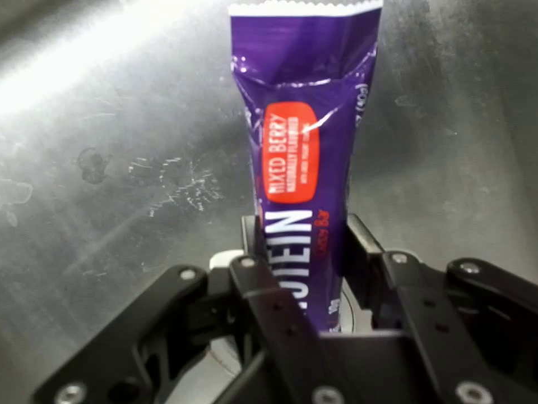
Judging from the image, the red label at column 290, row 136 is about 3.5 cm long.
